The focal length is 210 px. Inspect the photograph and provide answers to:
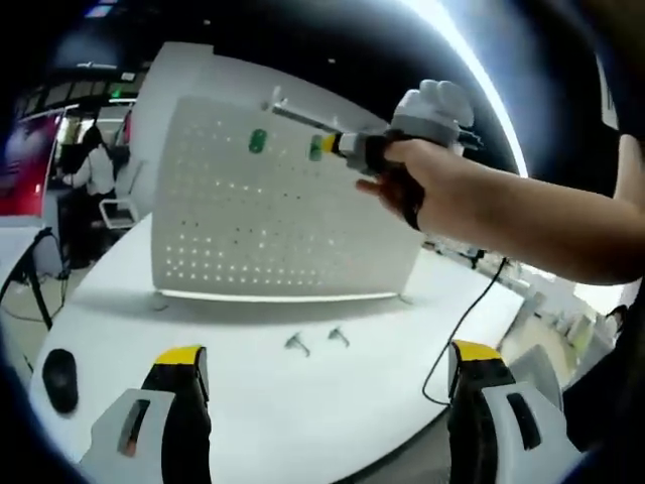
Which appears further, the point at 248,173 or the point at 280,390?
the point at 248,173

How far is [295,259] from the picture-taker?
17.80 inches

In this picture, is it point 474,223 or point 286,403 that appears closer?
point 474,223

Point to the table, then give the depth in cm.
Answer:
(302, 404), 22.7 cm

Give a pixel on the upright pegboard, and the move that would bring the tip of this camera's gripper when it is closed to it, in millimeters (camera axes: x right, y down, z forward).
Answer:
(272, 217), offset (-98, -106, 270)

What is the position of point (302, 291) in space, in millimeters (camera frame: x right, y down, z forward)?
(-53, 105, 491)

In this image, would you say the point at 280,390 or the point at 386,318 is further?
the point at 386,318

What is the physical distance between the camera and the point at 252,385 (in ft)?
0.768

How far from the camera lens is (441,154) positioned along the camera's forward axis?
0.450ft

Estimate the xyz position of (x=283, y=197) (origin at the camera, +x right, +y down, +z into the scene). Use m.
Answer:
(-0.079, -0.093, 0.390)

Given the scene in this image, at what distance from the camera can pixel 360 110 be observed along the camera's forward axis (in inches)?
113.34

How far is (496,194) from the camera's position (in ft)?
0.316

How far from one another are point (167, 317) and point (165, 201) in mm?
202

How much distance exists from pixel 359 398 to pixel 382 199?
0.909 ft

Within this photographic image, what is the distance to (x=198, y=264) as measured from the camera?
13.90 inches

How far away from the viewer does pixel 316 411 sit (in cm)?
22.0

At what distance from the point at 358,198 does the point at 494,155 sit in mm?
4394

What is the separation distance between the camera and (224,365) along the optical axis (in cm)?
25.0

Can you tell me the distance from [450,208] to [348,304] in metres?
0.453
